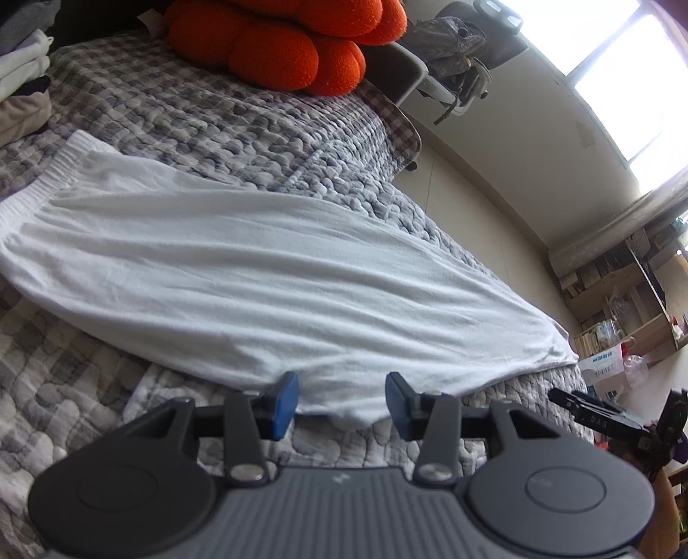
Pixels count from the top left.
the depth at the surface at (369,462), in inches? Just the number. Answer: 6.6
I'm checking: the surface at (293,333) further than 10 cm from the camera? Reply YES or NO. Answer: YES
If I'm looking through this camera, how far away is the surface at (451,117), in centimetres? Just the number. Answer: 173.4
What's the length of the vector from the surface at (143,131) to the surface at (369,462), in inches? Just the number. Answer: 12.6
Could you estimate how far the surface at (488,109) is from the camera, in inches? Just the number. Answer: 63.7
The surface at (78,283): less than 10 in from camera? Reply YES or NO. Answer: YES
